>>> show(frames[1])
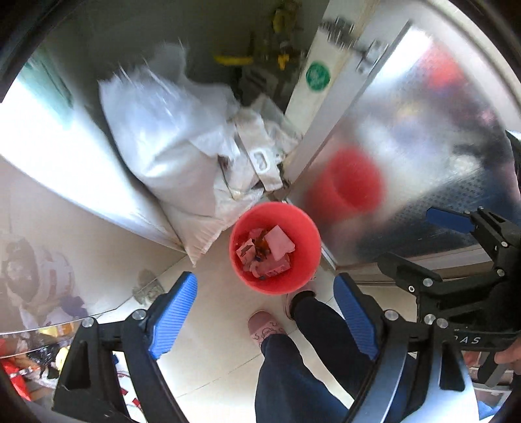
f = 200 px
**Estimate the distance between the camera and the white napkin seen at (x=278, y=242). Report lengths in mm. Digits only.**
605

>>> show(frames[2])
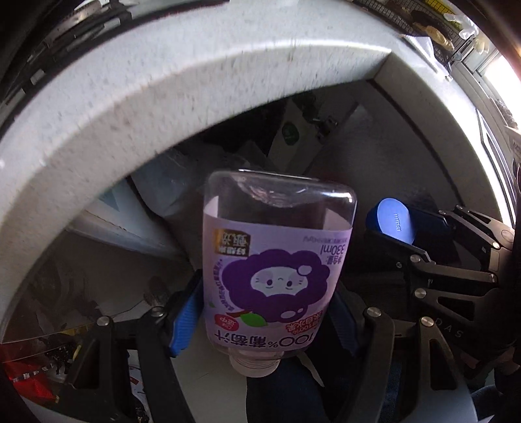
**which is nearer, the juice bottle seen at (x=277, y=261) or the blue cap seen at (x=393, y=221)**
juice bottle

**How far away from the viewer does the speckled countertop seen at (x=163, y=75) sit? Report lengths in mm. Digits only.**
62

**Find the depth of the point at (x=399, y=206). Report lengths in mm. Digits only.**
138

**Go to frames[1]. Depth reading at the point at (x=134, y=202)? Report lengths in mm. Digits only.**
285

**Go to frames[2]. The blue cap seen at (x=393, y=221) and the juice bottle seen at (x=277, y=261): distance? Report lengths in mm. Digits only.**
113

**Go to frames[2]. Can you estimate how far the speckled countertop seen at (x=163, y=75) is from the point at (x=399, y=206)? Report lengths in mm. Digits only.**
182

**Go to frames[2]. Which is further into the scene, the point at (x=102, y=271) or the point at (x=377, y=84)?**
point at (x=102, y=271)

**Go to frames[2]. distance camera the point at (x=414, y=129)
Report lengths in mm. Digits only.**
154

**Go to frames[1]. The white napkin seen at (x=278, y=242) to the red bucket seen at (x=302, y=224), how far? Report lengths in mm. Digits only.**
124

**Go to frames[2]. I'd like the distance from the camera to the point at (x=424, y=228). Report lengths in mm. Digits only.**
128

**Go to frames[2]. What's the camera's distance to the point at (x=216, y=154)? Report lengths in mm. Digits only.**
423

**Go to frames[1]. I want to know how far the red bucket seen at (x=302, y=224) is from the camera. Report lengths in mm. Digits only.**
510

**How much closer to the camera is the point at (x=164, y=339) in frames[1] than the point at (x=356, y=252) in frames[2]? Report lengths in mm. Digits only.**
338

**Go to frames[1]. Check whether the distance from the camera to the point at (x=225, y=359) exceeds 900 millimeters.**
No

